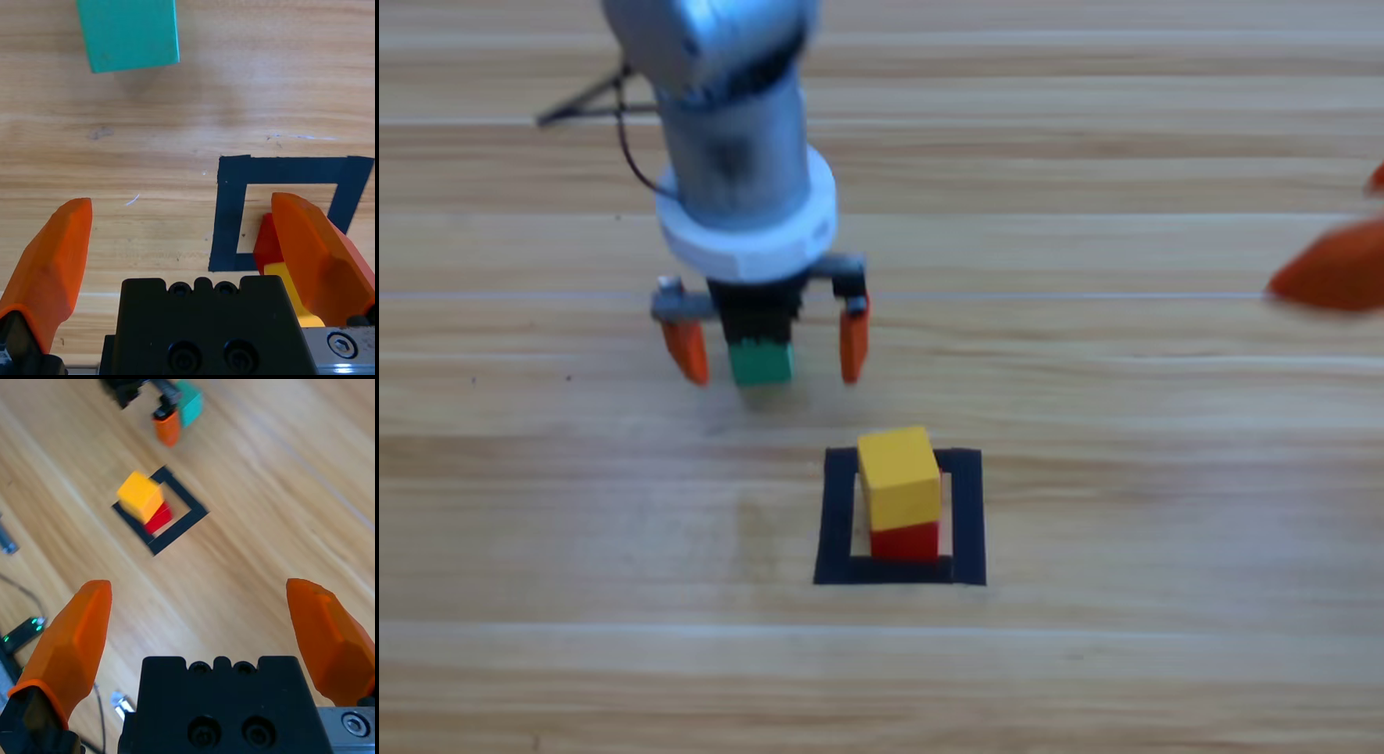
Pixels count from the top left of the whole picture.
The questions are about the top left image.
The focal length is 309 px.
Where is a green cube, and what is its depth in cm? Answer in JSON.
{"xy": [126, 33], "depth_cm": 12.9}
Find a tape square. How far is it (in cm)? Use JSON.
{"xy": [230, 211], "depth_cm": 22.3}
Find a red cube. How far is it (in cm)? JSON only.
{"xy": [267, 244], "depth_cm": 21.6}
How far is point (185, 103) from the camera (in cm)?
18.3
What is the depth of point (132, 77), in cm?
17.7
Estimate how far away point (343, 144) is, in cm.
19.5
